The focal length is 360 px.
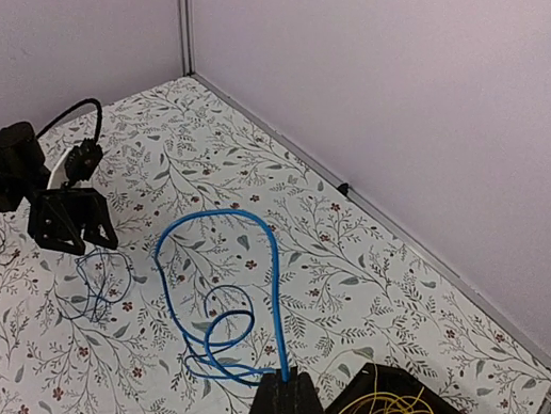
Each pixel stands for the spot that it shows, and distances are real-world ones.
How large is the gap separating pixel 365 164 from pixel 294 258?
220 mm

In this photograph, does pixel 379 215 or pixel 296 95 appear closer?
pixel 379 215

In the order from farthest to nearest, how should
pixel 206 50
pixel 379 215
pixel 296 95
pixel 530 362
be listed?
pixel 206 50, pixel 296 95, pixel 379 215, pixel 530 362

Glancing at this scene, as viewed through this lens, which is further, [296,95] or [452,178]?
[296,95]

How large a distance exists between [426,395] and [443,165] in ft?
1.08

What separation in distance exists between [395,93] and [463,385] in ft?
1.47

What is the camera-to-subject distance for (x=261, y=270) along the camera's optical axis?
0.56 m

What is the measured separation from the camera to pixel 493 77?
38.0cm

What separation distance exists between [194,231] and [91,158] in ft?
0.79

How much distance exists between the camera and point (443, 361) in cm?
45.7

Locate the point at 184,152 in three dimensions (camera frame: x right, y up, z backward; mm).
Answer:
(-189, 114, -738)

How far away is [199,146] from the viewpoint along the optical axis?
0.75 m

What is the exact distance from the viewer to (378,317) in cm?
50.7

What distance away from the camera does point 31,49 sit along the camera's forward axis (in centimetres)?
67.7

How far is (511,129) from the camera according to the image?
0.39 m

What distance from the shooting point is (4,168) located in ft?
1.34

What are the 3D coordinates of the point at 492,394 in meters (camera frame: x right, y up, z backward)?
(0.315, -0.274, -0.416)

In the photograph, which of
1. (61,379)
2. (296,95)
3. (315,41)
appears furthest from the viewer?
(296,95)

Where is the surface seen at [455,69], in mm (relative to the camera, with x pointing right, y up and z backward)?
(240, 182, -421)

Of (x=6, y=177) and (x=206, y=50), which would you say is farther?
(x=206, y=50)

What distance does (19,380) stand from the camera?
15.40 inches

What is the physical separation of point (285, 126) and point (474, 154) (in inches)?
17.05

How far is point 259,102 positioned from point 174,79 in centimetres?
35.6
